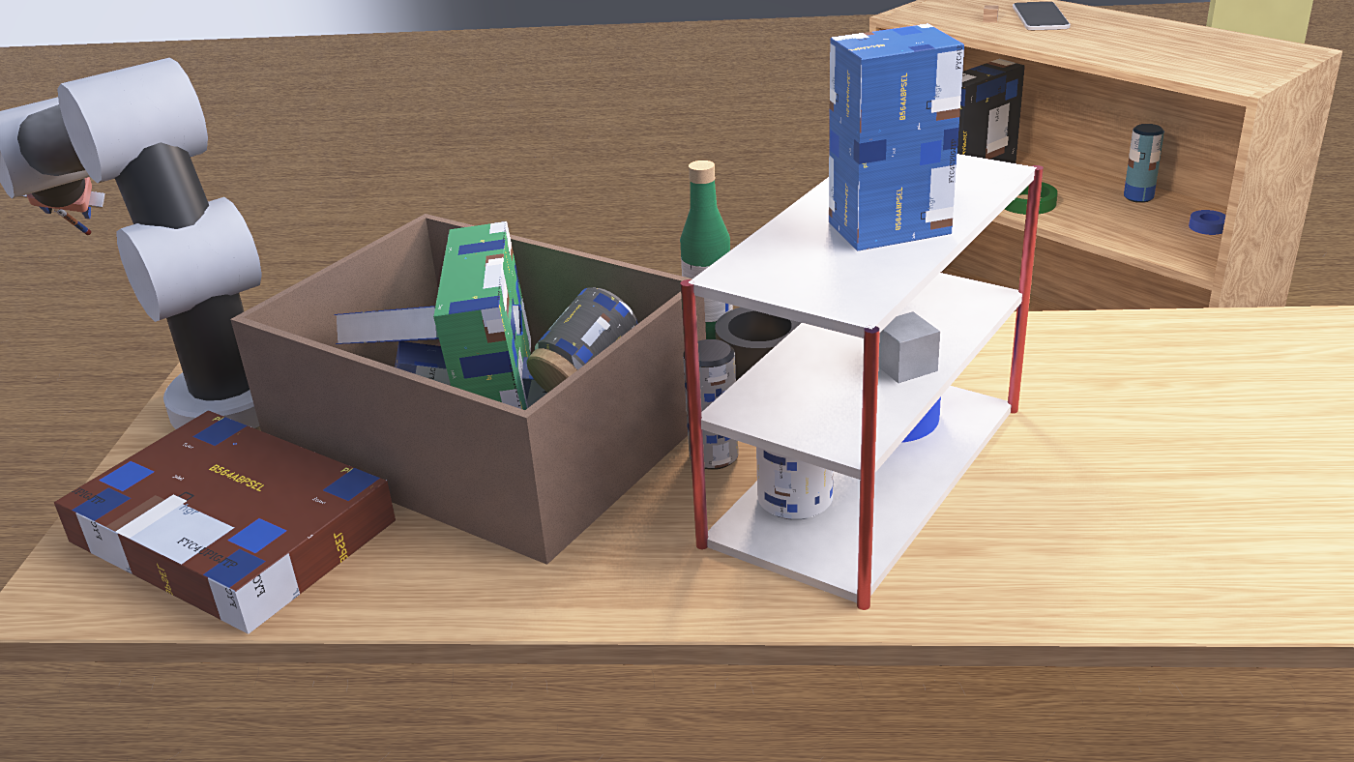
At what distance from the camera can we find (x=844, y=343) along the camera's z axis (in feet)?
4.104

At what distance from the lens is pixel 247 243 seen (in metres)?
1.379

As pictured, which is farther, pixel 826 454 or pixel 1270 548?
pixel 1270 548

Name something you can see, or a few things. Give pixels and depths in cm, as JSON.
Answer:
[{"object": "box", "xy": [894, 134], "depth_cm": 106.4}]

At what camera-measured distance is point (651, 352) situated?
4.212ft

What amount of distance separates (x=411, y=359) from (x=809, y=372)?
1.377 ft

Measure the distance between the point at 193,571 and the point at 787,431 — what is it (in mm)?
560

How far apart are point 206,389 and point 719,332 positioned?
59.4cm

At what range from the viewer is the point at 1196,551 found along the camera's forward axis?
3.876 feet

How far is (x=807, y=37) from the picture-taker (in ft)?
17.732

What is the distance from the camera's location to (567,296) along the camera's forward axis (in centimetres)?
145.1

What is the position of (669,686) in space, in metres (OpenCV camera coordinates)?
(-0.013, 0.531, 2.187)

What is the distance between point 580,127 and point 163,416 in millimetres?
3275

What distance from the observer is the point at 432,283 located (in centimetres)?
156.2

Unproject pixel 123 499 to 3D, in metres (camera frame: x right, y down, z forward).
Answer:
(-0.555, 0.119, 1.259)

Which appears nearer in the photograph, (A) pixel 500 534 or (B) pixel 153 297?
(A) pixel 500 534

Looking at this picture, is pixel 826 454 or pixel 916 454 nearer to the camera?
pixel 826 454

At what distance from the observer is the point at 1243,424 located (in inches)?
53.27
